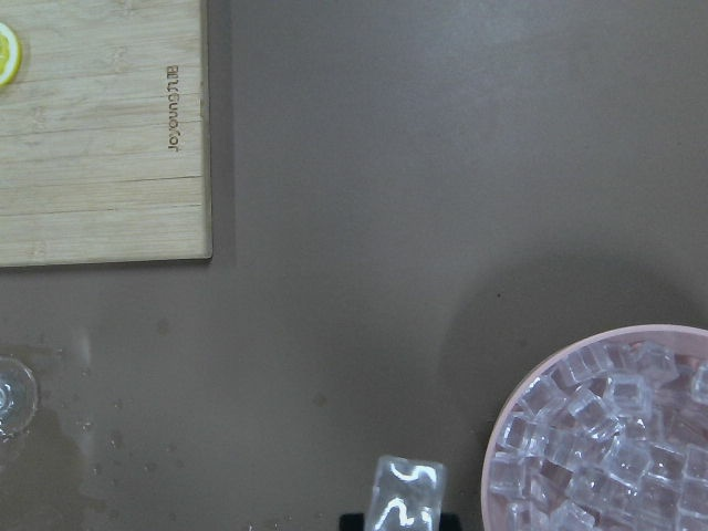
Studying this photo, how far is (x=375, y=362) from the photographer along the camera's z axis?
40.1cm

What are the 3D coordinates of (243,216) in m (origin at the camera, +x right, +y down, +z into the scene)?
(-0.091, -0.039, 0.419)

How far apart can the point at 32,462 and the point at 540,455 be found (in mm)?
411

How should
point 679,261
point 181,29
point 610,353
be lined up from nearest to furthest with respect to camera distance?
point 610,353
point 679,261
point 181,29

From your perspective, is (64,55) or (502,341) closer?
(502,341)

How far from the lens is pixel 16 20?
0.43 m

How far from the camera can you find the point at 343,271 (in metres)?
0.41

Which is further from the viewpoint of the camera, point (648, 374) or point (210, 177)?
point (210, 177)

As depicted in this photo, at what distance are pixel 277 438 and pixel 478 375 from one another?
0.17 m

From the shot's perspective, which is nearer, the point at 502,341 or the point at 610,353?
the point at 610,353

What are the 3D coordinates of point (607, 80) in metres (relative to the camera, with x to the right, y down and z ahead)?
(0.191, -0.139, 0.387)

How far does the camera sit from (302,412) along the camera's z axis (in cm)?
40.7

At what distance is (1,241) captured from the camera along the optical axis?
1.401ft

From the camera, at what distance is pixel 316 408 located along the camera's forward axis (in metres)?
0.41

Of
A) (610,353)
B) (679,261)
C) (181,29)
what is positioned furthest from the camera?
(181,29)

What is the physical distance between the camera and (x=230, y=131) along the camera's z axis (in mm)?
423

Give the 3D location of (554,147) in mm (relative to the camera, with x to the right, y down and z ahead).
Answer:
(152, -89, 390)

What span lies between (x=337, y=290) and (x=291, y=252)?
0.159ft

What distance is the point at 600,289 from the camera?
382 millimetres

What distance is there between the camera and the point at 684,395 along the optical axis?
0.33 meters

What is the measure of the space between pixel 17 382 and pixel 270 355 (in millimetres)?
224

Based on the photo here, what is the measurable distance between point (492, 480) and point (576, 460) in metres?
0.06

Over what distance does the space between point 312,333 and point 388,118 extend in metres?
0.18
